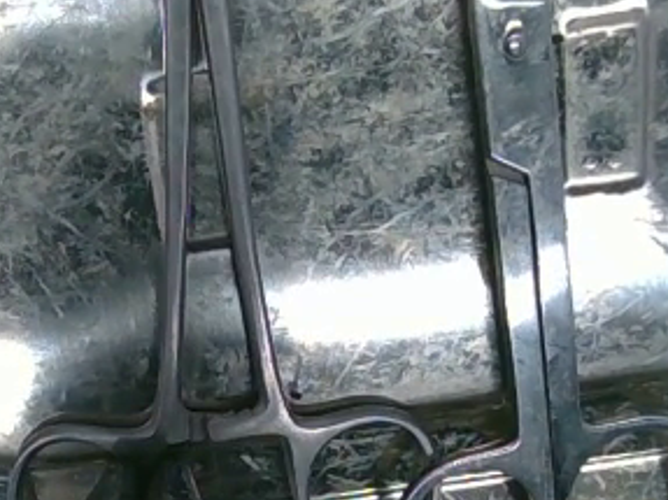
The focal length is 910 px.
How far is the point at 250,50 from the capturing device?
130 mm

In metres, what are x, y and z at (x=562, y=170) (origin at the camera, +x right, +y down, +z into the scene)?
(0.033, -0.011, 0.142)

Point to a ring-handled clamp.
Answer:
[210,177]

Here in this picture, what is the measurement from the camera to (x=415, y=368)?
0.146 metres

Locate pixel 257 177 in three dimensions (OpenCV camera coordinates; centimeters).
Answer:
(-1.2, -1.0, 13.5)

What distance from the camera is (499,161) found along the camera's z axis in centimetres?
14.0

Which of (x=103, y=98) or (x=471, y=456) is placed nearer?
(x=103, y=98)

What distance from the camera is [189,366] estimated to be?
0.141 m

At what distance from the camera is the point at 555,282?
0.479 ft

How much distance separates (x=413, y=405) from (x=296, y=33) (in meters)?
0.061

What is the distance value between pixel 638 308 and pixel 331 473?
0.055 m

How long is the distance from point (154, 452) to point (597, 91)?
0.086 meters

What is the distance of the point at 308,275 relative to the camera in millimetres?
140

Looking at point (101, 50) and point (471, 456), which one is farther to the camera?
point (471, 456)

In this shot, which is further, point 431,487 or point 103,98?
point 431,487

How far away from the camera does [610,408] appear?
0.154 m

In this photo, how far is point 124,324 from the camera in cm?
13.7

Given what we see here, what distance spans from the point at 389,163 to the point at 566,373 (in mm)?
45
